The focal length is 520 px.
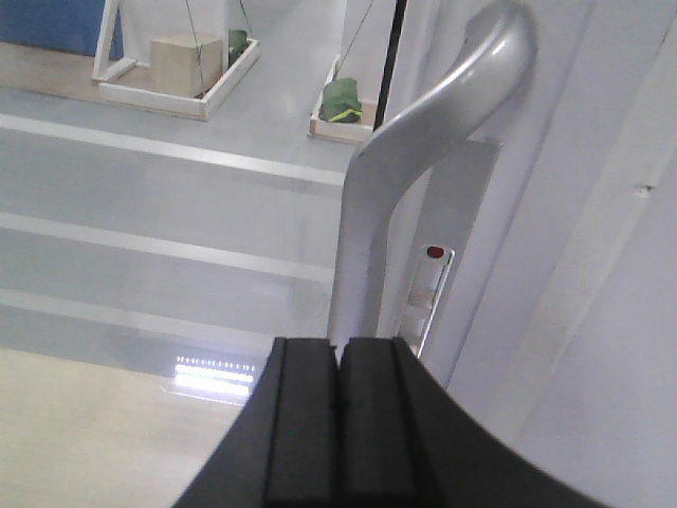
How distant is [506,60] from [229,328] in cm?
23.5

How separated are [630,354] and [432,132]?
0.22 meters

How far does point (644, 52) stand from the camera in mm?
213

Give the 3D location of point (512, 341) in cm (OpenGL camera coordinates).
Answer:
(10.3, -6.1, -30.9)

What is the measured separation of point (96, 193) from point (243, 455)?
0.844ft

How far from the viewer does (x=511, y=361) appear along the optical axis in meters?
0.32

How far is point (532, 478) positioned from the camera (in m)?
0.07

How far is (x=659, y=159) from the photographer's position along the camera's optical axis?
242mm

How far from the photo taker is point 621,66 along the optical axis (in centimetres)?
21.7

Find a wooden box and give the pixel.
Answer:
(191, 62)

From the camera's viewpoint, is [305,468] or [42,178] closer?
[305,468]

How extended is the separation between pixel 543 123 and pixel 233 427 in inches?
7.94

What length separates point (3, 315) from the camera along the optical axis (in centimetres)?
36.0

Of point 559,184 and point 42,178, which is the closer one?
point 559,184

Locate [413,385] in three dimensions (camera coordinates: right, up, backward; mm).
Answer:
(13, -26, -91)

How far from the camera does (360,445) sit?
0.257 feet

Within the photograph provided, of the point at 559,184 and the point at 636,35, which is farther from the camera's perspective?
the point at 559,184

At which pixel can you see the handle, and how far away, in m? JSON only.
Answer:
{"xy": [423, 147], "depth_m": 0.195}

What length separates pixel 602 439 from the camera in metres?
0.36
